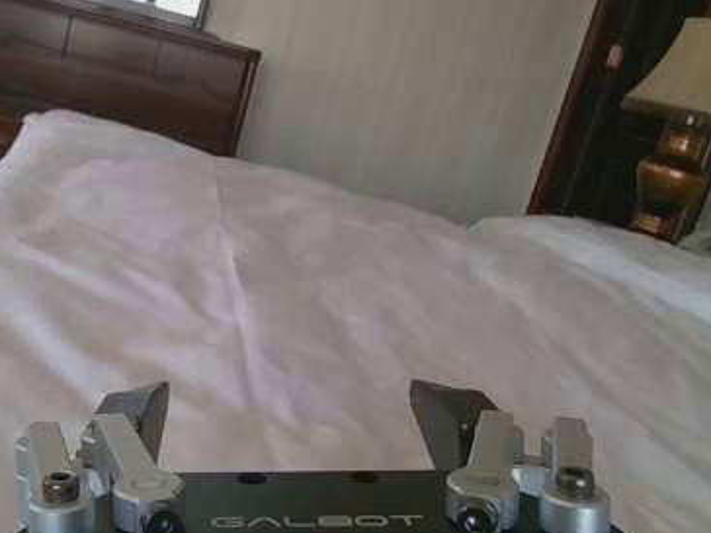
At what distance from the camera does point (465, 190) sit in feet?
12.735

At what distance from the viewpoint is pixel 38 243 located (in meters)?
0.673

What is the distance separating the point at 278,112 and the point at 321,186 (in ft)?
7.038

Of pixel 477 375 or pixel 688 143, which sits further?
pixel 688 143

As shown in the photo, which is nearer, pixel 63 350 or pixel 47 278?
pixel 63 350

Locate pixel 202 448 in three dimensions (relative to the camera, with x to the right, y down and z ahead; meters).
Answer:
(-0.083, 0.098, 0.414)

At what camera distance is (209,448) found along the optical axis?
1.368 ft

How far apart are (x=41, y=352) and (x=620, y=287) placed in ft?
3.688

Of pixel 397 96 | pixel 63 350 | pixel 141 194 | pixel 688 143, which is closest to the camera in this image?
pixel 63 350

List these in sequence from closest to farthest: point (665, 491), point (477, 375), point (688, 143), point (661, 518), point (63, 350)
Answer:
point (63, 350)
point (661, 518)
point (665, 491)
point (477, 375)
point (688, 143)

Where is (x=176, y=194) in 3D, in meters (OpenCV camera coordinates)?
(-0.240, -0.097, 1.014)

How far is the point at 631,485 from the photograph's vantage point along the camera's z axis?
0.601 meters

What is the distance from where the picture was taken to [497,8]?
366.9 centimetres

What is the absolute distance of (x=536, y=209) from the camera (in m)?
3.874

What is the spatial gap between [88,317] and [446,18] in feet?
11.002

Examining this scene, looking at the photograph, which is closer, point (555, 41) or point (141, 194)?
point (141, 194)

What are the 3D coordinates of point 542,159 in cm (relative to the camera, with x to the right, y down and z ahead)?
(90.5, -53.2, 392.7)

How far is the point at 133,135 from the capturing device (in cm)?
143.6

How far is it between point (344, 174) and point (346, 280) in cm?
288.3

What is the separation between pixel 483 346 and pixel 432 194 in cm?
309.8

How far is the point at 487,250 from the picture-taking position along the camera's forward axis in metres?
1.307

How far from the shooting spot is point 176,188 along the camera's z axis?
3.465ft

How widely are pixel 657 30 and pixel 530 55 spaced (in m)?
0.552
